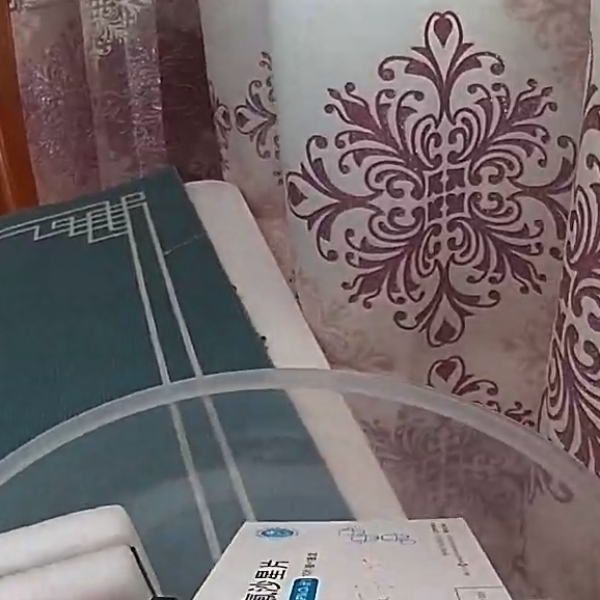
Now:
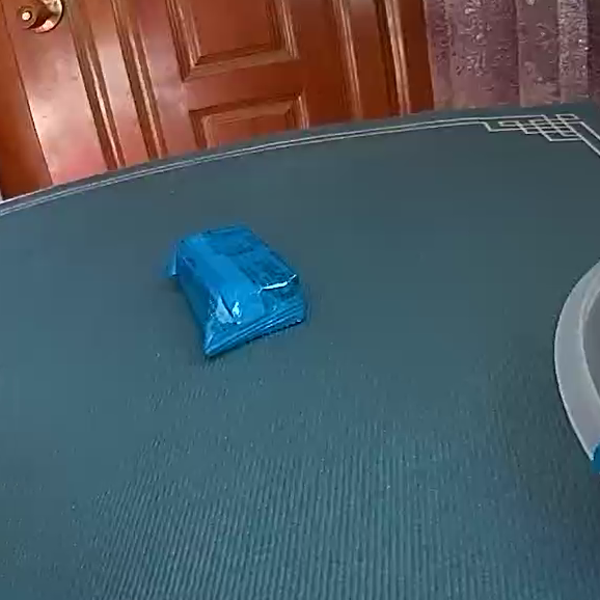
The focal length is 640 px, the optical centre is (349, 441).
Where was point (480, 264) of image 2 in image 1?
out of view
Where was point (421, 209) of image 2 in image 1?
out of view
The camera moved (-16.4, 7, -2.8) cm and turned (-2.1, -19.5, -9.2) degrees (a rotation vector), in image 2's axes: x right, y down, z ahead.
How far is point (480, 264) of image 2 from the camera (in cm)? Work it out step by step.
Same point in image 1: out of view, so can't triangulate
Depth by eye ≈ 30.6 cm
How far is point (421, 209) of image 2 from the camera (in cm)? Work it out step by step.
Same point in image 1: out of view, so can't triangulate
Depth by eye ≈ 36.2 cm
